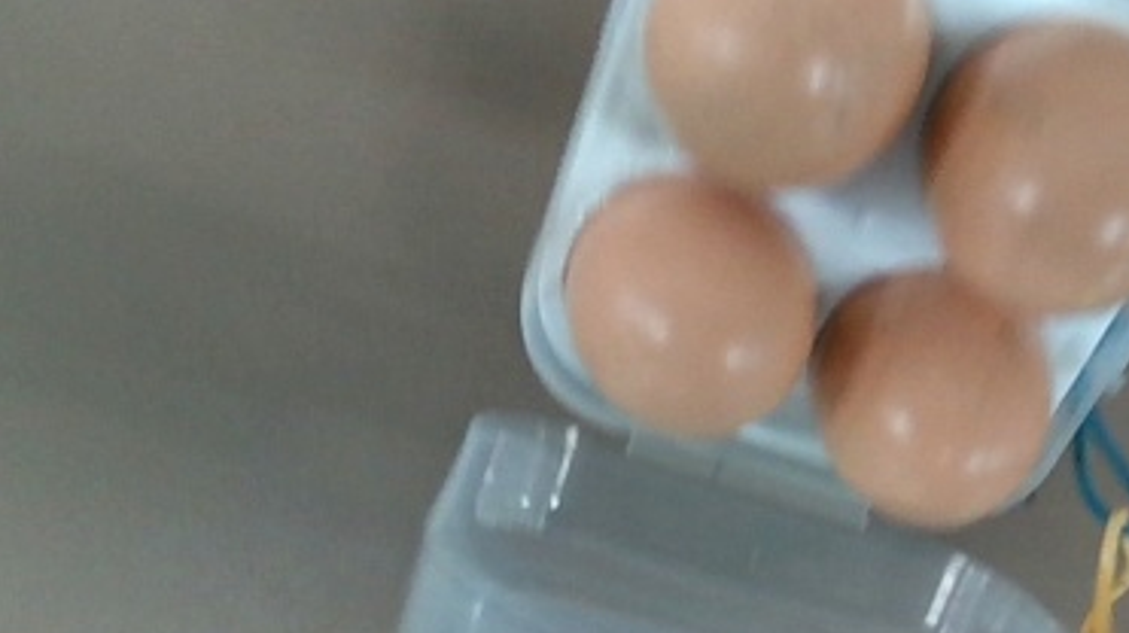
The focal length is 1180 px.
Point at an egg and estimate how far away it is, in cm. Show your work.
Pixel: (792, 16)
Opposite edges: (646, 42), (929, 42)
Size in the image = 929 - 646 = 283 px
Real size: about 4.3 cm
Distance = focal length * real size / size in the image = 1180 * 4.3 / 283 = 17.9 cm
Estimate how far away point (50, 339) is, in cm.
24.6
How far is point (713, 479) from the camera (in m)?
0.240
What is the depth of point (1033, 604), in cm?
27.4
